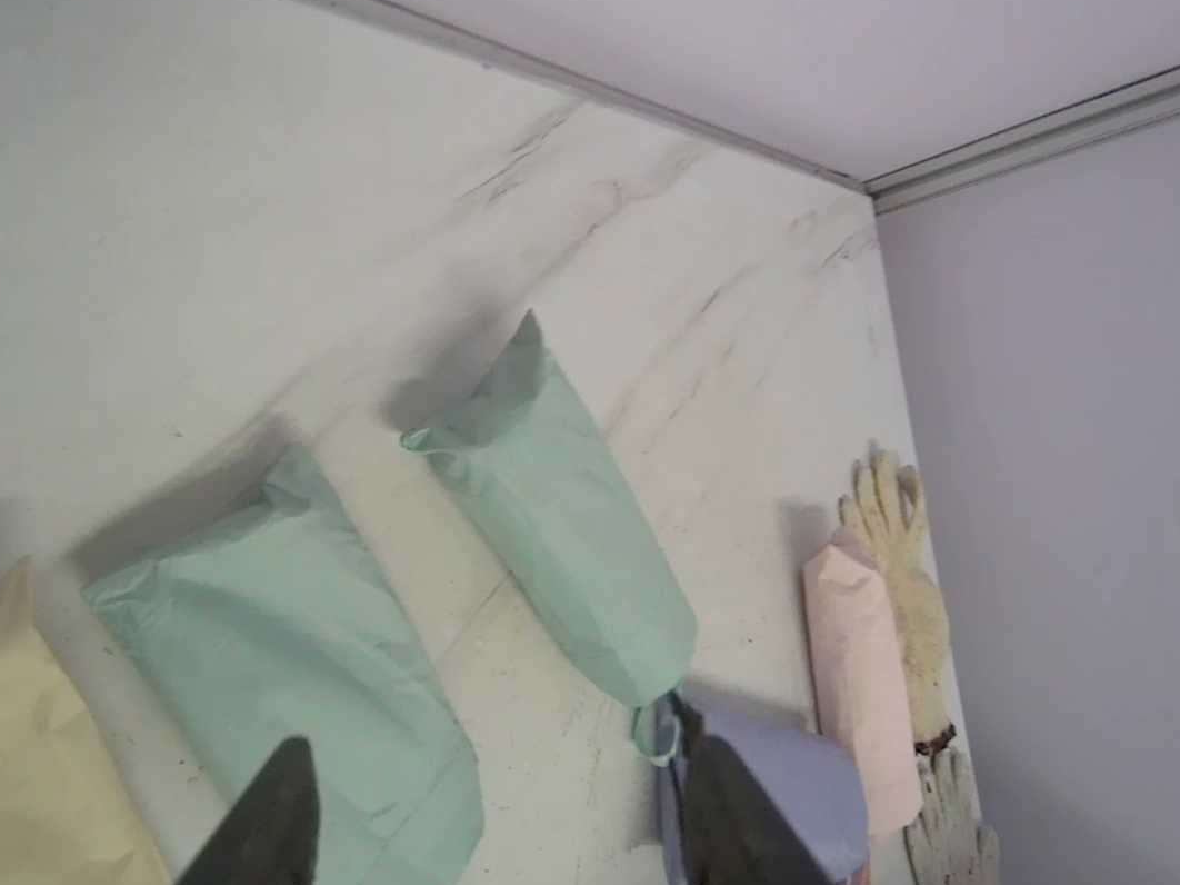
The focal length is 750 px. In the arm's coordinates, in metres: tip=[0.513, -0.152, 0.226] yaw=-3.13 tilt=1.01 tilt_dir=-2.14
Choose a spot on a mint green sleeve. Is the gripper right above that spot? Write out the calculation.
Mint green sleeve: at (515, 451)
Where the gripper would land: (103, 682)
Error right in the image ≈ 0.136 m
Error up in the image ≈ 0.081 m
Image right, in the arm's axes = (cos(yaw), sin(yaw)) = (cos(-3.13), sin(-3.13)) = (-1.000, -0.012)
Image up, in the arm's axes = (-sin(yaw), cos(yaw)) = (0.012, -1.000)
Move = error right · image right + error up · image up = 0.136 · (-1.000, -0.012) + 0.081 · (0.012, -1.000) = (-0.135, -0.083) m
New position = tip + move = (0.513, -0.152) + (-0.135, -0.083) = (0.378, -0.235) m
Length of the move = √((-0.135)² + (-0.083)²) = 0.158 m
Lined up (within 0.02 m)? 0.158 ≥ 0.02, so no
